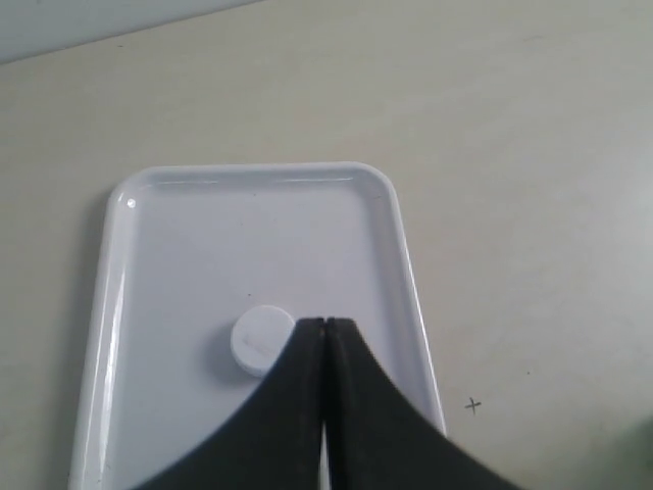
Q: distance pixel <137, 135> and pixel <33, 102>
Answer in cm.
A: Around 9.2 centimetres.
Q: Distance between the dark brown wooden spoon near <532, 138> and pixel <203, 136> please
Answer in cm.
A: The camera can't see the dark brown wooden spoon from here.
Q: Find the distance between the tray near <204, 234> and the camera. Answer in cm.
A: Around 35.7 centimetres.
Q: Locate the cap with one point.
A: <254, 339>
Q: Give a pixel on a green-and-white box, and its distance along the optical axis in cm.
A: The camera can't see the green-and-white box from here.
